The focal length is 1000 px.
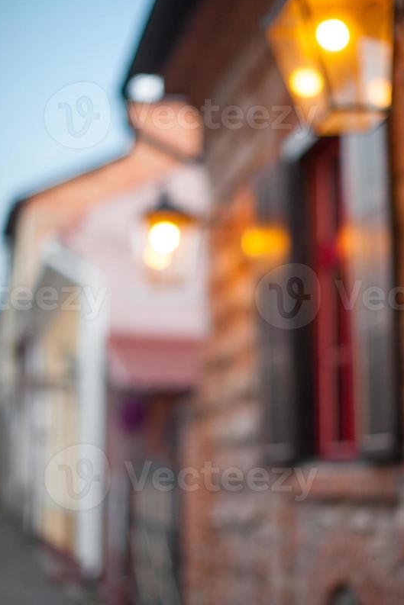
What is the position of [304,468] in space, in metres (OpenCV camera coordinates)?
(0.53, 0.86, 5.17)

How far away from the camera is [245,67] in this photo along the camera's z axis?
642 centimetres

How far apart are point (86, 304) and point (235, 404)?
7112 millimetres

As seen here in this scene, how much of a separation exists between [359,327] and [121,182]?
11254 mm

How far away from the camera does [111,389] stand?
12.8m

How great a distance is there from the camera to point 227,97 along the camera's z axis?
6.81 m

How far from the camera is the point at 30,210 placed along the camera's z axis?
1957 cm

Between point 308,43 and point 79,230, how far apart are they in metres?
11.1

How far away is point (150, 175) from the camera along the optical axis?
14768 millimetres

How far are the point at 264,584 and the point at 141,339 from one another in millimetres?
7101

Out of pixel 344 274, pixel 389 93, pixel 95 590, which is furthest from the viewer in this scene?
pixel 95 590

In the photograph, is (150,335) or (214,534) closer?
(214,534)

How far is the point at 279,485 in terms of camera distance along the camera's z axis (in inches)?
218

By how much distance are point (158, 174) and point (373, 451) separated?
10.9 metres

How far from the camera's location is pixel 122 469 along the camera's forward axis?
1202 centimetres

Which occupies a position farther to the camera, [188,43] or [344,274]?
[188,43]

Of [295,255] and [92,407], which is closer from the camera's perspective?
[295,255]

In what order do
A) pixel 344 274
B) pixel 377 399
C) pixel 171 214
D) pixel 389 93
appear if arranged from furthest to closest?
pixel 171 214 → pixel 344 274 → pixel 377 399 → pixel 389 93

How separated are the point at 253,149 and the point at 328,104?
280 centimetres

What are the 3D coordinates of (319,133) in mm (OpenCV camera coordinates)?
(497, -717, 4226)

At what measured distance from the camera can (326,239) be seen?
5.27m

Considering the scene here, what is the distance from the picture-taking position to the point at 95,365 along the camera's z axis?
13283 mm

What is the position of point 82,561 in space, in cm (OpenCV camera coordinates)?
(-152, 331, 1277)
